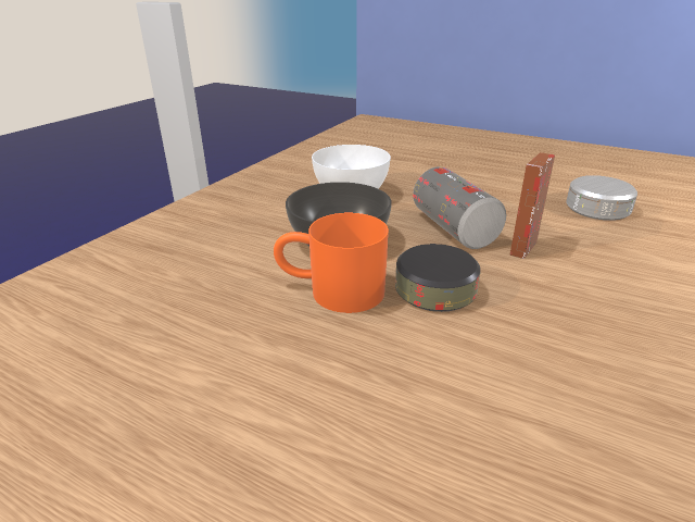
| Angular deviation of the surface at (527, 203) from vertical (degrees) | 0 |
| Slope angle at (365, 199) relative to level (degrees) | 74 |
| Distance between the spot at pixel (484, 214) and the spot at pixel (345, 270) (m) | 0.205 |
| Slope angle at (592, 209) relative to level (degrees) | 89 |
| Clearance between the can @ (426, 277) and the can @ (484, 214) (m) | 0.044 |
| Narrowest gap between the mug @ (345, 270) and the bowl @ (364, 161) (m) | 0.163 |
